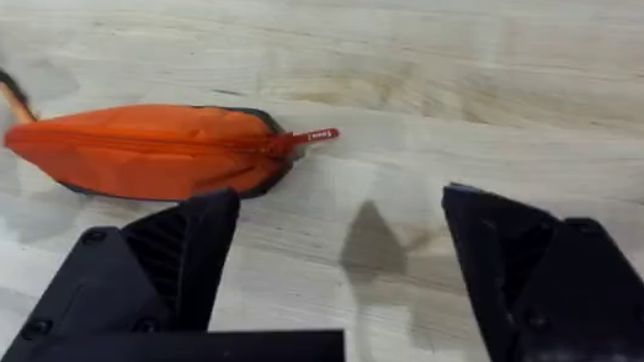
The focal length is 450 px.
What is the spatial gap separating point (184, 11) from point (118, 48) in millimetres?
80

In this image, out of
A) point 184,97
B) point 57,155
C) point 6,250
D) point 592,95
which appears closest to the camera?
point 592,95

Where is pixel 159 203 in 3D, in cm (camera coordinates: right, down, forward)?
(-15.1, 2.1, 42.7)

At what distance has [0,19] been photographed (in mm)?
516

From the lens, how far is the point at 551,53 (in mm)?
347

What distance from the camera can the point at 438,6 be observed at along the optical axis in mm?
377

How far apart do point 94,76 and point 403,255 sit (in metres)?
0.360

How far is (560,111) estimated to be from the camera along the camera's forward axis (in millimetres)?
341

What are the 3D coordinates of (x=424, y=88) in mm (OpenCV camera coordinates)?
(86, -78, 373)

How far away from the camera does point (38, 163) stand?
0.398m

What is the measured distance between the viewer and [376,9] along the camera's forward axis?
0.392 metres

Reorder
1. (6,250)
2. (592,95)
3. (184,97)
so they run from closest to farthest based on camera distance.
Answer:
(592,95) < (184,97) < (6,250)

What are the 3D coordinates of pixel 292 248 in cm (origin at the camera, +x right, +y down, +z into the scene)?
(-2.5, 5.7, 39.0)

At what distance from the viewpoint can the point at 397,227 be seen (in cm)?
36.6

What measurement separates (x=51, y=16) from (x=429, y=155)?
43.5 cm

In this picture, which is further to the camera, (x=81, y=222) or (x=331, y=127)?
(x=81, y=222)

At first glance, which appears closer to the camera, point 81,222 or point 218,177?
point 218,177

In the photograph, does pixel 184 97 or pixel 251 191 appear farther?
pixel 184 97

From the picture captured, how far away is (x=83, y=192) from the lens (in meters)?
0.447

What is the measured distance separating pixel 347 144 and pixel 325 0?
0.137 m

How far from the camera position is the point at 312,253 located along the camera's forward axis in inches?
15.12

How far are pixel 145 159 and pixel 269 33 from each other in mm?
167

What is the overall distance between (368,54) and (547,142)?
6.41 inches
